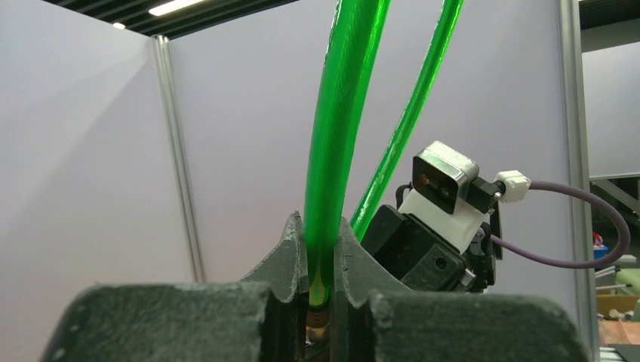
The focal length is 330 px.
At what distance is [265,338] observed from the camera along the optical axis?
0.104 ft

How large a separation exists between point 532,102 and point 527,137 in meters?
0.073

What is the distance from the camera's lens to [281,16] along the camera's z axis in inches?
33.33

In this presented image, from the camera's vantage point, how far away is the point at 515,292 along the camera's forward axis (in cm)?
75.6

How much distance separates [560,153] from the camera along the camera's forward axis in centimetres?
68.5

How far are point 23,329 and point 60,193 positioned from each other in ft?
0.864

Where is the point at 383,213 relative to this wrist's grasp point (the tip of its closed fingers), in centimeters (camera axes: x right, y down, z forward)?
(4.5, 0.5, 10.3)

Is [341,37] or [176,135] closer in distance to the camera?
[341,37]

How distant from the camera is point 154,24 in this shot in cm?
322.0

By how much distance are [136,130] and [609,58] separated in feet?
13.331

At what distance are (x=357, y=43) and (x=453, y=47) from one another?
0.755 metres

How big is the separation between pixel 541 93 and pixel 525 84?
37mm

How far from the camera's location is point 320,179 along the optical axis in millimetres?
95

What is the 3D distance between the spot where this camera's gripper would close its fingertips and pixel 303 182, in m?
0.741

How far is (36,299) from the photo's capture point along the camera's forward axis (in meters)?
0.627

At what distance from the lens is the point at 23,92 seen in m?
0.636

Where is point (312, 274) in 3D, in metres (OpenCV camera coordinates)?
(-0.003, 0.023, 0.083)

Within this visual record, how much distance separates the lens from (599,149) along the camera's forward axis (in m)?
3.188

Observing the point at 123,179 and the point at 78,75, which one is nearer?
the point at 78,75

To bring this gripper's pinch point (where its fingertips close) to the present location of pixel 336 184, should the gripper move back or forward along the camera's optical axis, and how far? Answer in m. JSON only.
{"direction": "back", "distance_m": 0.054}

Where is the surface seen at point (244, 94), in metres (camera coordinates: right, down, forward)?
(-0.228, -0.250, 0.908)

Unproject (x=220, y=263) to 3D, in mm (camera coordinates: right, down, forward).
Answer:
(-327, 247, 1012)

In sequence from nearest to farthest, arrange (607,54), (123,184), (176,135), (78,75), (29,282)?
(29,282) < (78,75) < (123,184) < (176,135) < (607,54)

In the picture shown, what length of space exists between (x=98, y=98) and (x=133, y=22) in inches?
120.74

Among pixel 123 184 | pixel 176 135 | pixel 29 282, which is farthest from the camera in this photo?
pixel 176 135

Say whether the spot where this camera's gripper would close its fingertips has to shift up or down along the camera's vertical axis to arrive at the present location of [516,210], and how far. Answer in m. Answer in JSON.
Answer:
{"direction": "down", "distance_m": 0.042}

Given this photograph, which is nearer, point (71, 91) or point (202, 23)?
point (71, 91)
